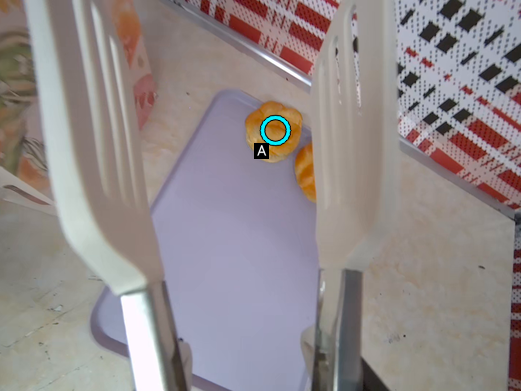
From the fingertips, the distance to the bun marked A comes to 0.303 m.
